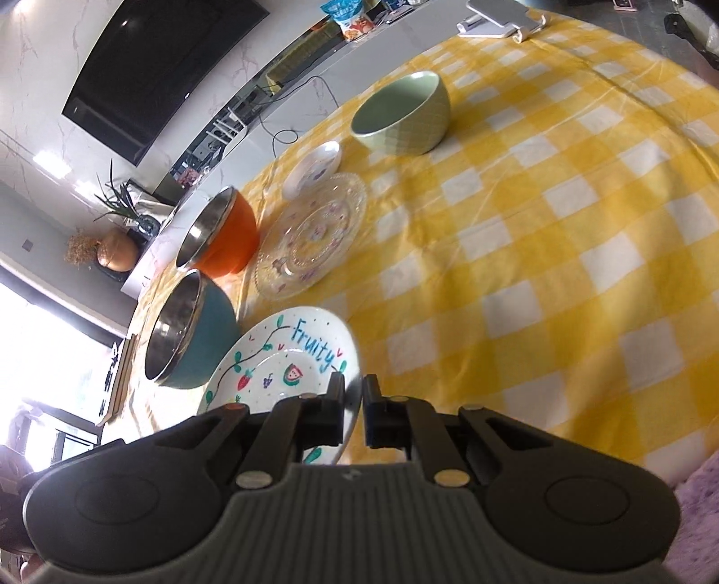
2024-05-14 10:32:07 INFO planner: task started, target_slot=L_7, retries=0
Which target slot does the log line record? L_7
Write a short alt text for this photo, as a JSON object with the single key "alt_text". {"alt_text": "A black gripper reaching over bowls and plates on a yellow and white checked tablecloth"}
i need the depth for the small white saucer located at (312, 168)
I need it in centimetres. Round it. 41 cm
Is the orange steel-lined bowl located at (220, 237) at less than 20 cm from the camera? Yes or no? no
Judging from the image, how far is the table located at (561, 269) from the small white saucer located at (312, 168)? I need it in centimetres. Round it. 34 cm
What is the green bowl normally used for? Holding or serving food
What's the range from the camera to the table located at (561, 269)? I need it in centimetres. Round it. 15 cm
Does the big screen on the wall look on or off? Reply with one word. Off
